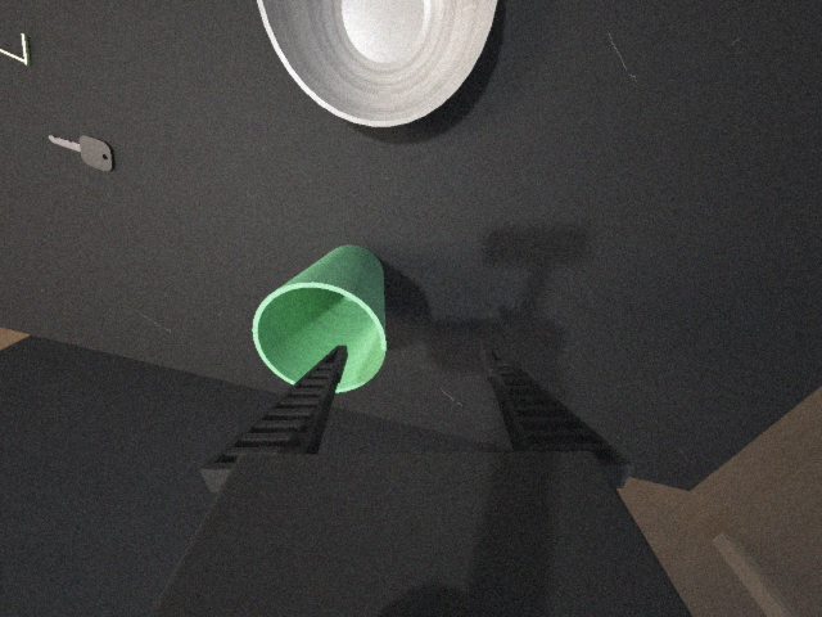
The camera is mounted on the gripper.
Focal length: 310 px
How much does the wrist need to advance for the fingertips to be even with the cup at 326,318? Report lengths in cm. The cup at 326,318 is 9.9cm ahead.
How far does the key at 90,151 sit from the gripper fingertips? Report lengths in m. approx 0.308m
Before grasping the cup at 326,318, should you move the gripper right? No.
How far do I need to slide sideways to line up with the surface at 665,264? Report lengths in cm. Just about 23.5cm to the right.
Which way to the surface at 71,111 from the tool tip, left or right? left
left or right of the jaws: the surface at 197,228 Going by the photo, left.
